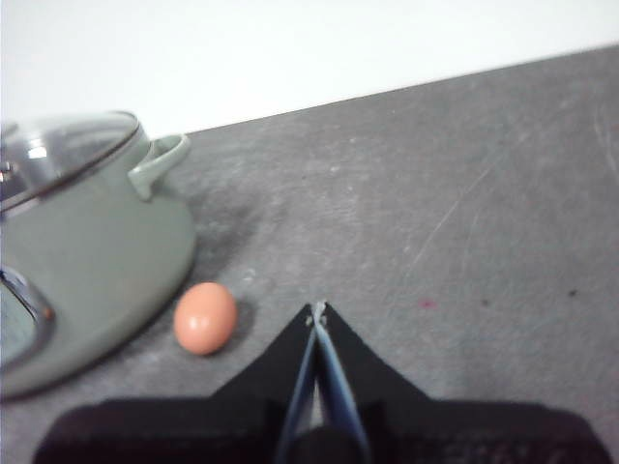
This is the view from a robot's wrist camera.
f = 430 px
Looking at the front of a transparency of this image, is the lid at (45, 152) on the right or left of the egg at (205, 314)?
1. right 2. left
2.
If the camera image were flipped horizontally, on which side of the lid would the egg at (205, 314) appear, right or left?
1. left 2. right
1.
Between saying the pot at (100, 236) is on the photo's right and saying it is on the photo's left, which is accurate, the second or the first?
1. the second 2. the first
1.
